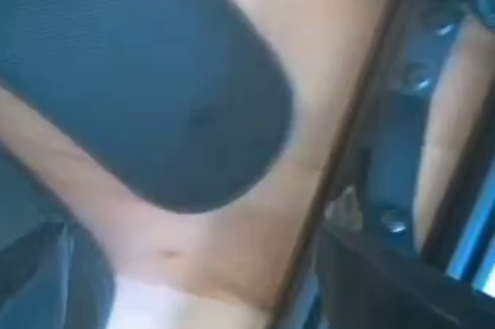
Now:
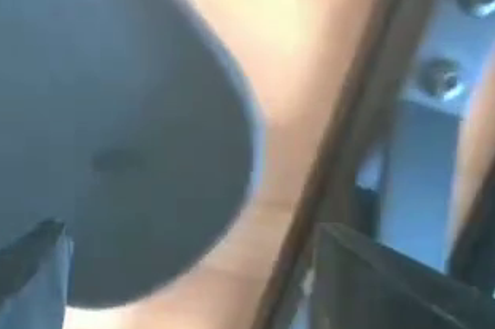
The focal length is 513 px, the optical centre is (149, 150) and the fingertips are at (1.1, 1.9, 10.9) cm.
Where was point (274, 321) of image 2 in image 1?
[304, 255]
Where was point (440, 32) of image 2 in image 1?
[412, 45]
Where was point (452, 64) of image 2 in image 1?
[421, 65]
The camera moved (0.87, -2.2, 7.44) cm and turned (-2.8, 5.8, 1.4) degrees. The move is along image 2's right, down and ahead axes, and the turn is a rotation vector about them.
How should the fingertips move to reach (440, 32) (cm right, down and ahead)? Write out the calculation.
Same point in image 1: (412, 45)
Lens distortion: small
Without the rotation = (412, 45) rotated by (2.8, -5.8, -1.4) degrees = (349, 18)
Parallax in x = 349 - 440 = -91 px
Pixels from centre = 349 - 149 = 200 px
Depth = (focal length · move right - pixels from centre · move ahead) / parallax = (513 · 0.87 - 200 · 7.44) / (-91) = (446.31 - 1488) / (-91) = -1041.69 / (-91) = 11.4 cm
Right of the camera = (x - centre x) · depth / focal length = (440 - 149) · 11.4 / 513 = 6.5 cm
Down from the camera = (y - centre y) · depth / focal length = (32 - 150) · 11.4 / 513 = -2.6 cm
From the fingertips = (right, down, depth) - fingertips = (6.5, -2.6, 11.4) - (1.1, 1.9, 10.9) = (5.4, -4.5, 0.5) cm
Between the fingers? no
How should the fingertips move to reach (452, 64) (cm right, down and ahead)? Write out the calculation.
Same point in image 1: (421, 65)
Lens distortion: small
Without the rotation = (421, 65) rotated by (2.8, -5.8, -1.4) degrees = (357, 38)
Parallax in x = 357 - 452 = -95 px
Pixels from centre = 357 - 149 = 208 px
Depth = (focal length · move right - pixels from centre · move ahead) / parallax = (513 · 0.87 - 208 · 7.44) / (-95) = (446.31 - 1547.52) / (-95) = -1101.21 / (-95) = 11.6 cm
Right of the camera = (x - centre x) · depth / focal length = (452 - 149) · 11.6 / 513 = 6.9 cm
Down from the camera = (y - centre y) · depth / focal length = (64 - 150) · 11.6 / 513 = -1.9 cm
From the fingertips = (right, down, depth) - fingertips = (6.9, -1.9, 11.6) - (1.1, 1.9, 10.9) = (5.8, -3.8, 0.7) cm
Between the fingers? no
